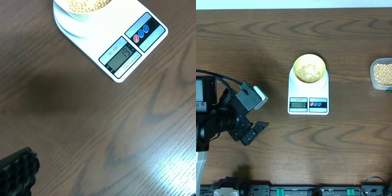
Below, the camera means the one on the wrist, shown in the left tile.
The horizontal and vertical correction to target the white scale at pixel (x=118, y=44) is 0.4 centimeters to the left and 1.4 centimeters up.
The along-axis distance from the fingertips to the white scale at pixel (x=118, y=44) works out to 28.0 centimeters.
